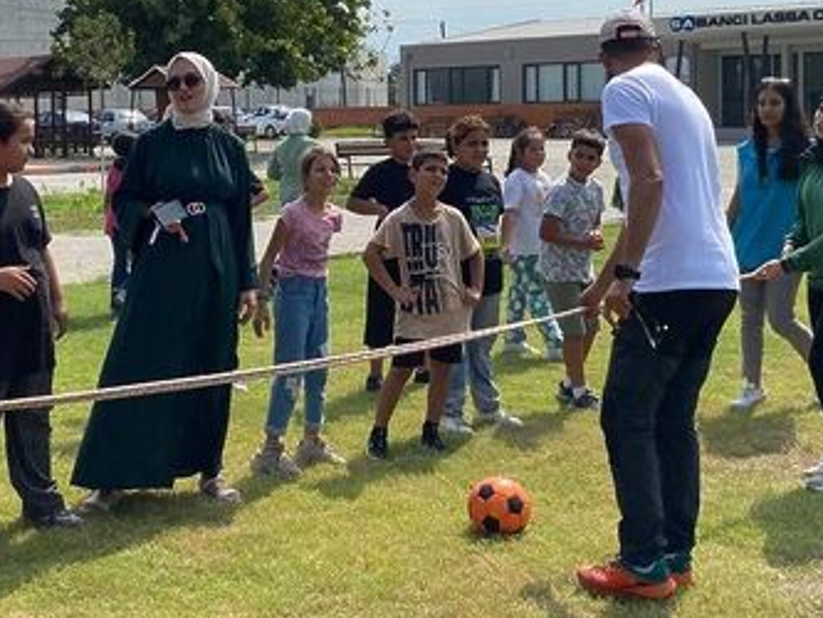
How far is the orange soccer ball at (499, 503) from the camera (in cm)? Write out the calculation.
Edges: (466, 507), (532, 507)
Real span: about 27.8 cm
Span in the image = 532 - 466 = 66 px
Focal length: about 1410 px
Distance = focal length * real span / span in the image = 1410 * 27.8 / 66 = 593.9 cm
